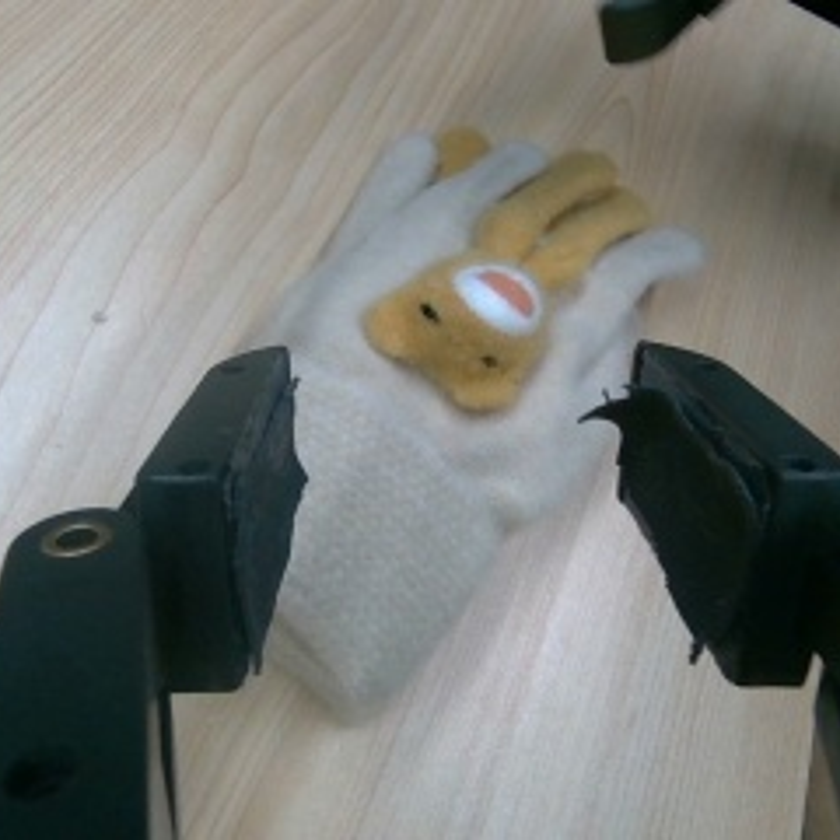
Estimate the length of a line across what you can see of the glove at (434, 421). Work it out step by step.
True size ≈ 8.8 cm
Endpoints: (278, 311), (553, 504)
Size in the image = √((553 - 278)² + (504 - 311)²) = 336 px
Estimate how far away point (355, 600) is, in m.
0.17
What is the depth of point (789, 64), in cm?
36.0
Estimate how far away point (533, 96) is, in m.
0.31
